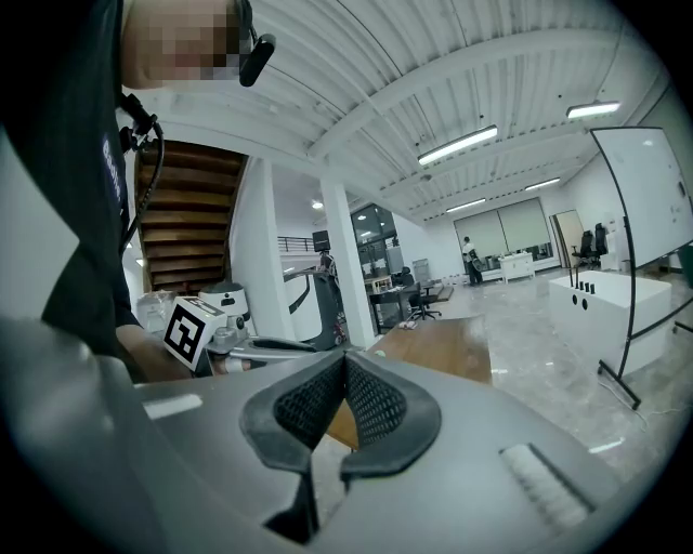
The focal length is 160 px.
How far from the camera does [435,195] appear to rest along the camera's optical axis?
12.642ft

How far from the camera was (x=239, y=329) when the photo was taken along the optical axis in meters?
0.204

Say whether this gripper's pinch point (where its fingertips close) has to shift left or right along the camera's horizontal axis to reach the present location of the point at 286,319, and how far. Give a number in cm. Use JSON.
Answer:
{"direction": "left", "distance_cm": 55.9}

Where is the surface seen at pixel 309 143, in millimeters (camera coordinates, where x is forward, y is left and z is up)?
(1722, 477, 1577)

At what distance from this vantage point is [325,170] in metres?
1.989

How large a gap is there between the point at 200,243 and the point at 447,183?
4.986 m

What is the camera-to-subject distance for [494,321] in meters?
2.032

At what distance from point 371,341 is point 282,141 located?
8.473 feet

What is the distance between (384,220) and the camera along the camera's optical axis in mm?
5927

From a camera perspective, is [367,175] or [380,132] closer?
[380,132]

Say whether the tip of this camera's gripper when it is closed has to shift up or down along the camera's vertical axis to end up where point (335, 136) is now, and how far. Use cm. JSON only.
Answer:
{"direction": "up", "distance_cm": 152.3}

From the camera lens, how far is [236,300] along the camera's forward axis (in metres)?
1.687

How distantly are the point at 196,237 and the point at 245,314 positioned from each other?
4.155 feet

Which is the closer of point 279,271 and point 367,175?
point 279,271

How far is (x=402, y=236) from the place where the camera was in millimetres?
5930

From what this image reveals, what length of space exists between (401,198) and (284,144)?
315.6cm

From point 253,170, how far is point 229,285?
1449 mm

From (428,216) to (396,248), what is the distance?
5.101ft

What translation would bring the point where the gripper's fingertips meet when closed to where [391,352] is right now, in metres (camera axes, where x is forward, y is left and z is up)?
(0.661, -0.233, -0.372)

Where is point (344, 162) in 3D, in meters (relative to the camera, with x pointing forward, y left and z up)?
(2.243, 0.037, 1.629)

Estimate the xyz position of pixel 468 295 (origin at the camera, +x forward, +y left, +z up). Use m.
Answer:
(3.863, -3.322, -0.735)

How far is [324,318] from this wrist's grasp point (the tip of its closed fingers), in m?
1.986

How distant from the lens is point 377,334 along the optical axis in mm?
2362

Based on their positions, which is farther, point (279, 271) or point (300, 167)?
point (300, 167)

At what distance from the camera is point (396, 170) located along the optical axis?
262.0 centimetres

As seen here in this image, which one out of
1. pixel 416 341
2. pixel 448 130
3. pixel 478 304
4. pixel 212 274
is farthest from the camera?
pixel 478 304

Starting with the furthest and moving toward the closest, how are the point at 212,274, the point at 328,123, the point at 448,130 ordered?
1. the point at 212,274
2. the point at 448,130
3. the point at 328,123
